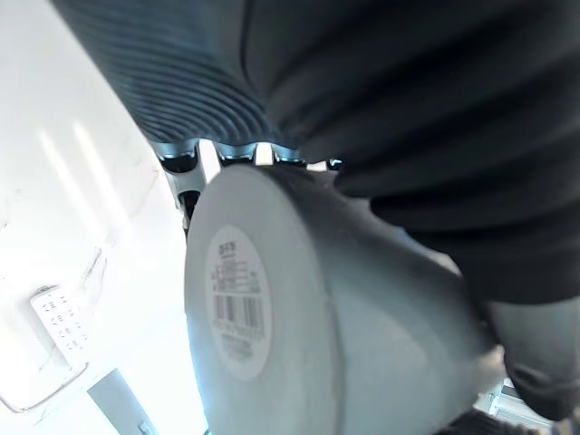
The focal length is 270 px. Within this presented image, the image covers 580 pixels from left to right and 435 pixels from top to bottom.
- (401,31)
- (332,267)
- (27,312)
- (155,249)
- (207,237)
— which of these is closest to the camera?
(401,31)

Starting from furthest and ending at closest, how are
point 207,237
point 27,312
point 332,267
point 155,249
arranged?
1. point 155,249
2. point 27,312
3. point 207,237
4. point 332,267

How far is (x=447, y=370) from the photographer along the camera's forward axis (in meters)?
0.085

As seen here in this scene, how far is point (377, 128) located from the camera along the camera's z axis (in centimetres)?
5.4

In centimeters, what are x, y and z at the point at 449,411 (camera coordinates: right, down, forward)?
(4.7, 5.7, 8.3)

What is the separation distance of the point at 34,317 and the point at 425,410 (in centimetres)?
78.8

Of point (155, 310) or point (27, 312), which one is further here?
point (155, 310)

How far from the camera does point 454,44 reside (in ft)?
0.138

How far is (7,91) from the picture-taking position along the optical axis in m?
0.479

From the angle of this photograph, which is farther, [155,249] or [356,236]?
[155,249]

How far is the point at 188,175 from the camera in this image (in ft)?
0.399

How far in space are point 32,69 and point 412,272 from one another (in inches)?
28.21

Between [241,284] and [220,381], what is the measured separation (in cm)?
4.0

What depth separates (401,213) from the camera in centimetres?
6.3

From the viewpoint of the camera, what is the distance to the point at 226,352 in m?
0.097

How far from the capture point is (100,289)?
0.673 metres

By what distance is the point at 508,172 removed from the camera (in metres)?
0.051

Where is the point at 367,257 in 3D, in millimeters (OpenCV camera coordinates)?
(20, 9, 74)

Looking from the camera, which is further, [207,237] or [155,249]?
[155,249]

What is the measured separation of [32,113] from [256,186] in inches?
26.48

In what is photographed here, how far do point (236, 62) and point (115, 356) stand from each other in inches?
36.46

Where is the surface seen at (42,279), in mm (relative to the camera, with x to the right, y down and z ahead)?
(-533, 113, 577)

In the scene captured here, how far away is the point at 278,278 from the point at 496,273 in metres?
0.054
